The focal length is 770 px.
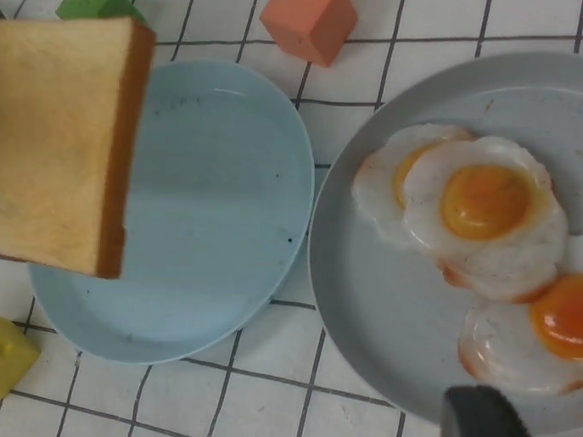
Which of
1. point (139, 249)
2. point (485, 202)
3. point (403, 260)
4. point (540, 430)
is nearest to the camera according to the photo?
point (540, 430)

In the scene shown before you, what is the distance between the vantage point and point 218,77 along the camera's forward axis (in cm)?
46.0

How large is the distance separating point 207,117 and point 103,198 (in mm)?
146

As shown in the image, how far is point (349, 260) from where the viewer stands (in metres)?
0.394

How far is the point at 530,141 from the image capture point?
1.268ft

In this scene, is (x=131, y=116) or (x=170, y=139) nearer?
(x=131, y=116)

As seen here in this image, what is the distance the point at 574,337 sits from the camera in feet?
1.103

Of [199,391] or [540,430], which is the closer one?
[540,430]

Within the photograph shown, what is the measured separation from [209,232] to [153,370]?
3.30 inches

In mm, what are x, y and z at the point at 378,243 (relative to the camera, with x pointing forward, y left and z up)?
(393, -44, -13)

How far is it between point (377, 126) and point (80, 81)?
15.2cm

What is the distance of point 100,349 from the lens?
42.0 cm

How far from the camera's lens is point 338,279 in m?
0.390

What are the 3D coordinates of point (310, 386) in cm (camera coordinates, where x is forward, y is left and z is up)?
(38.2, -0.9, -8.4)

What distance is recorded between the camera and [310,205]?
39.7cm

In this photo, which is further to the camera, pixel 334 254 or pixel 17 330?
pixel 17 330

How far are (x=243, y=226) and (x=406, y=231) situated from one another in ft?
0.320

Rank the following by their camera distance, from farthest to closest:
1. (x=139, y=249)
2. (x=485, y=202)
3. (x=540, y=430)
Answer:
(x=139, y=249)
(x=485, y=202)
(x=540, y=430)

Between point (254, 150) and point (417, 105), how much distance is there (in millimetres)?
97

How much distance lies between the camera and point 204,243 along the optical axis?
43.5 centimetres

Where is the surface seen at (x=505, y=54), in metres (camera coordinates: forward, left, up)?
(0.388, -0.104, 0.080)

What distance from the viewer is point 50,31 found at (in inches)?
13.95

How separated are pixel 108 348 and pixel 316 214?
0.139m
